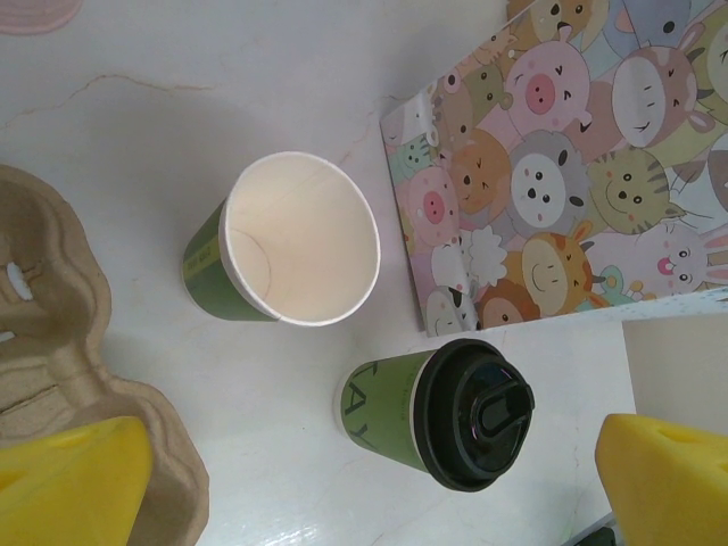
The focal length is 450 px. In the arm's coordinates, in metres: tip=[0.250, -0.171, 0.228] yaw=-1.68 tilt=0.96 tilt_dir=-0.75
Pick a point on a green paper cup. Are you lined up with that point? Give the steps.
Green paper cup: pixel (289, 253)
Spot straight below the gripper: (151, 414)
Error right in the image ~ 0.079 m
Error up in the image ~ 0.101 m
Image right, in the arm's axes = (cos(yaw), sin(yaw)) = (cos(-1.68), sin(-1.68)) = (-0.109, -0.994)
Image up, in the arm's axes = (-sin(yaw), cos(yaw)) = (0.994, -0.109)
Move = error right * image right + error up * image up = 0.079 * (-0.109, -0.994) + 0.101 * (0.994, -0.109) = (0.092, -0.090) m
New position = tip + move = (0.250, -0.171) + (0.092, -0.090) = (0.342, -0.261) m
Distance to move = sqrt(0.092**2 + (-0.090)**2) = 0.129 m
Lined up (within 0.02 m)? 0.129 >= 0.02, so no
